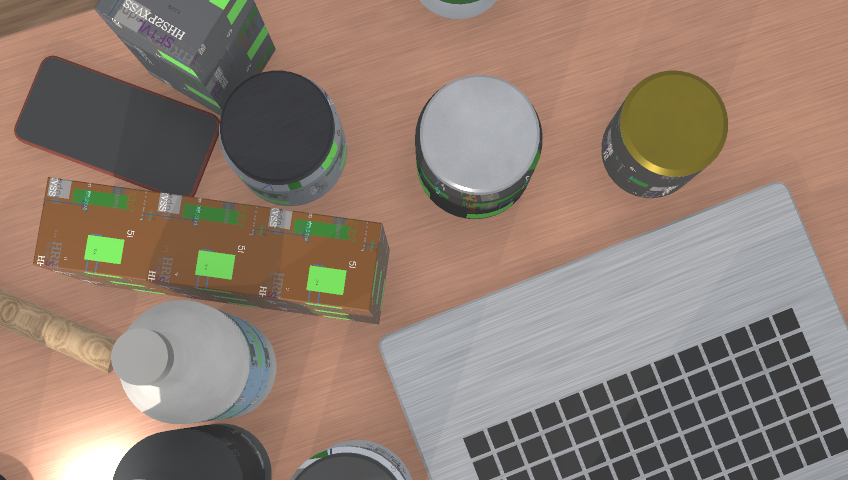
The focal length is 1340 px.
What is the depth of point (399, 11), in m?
1.035
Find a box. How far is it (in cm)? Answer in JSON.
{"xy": [213, 250], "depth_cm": 85.0}
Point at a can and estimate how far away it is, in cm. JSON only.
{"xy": [664, 134], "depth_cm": 91.1}
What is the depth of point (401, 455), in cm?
99.6
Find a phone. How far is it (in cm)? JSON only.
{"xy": [117, 127], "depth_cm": 101.7}
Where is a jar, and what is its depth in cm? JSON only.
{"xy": [477, 146], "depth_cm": 90.1}
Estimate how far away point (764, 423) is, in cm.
98.5
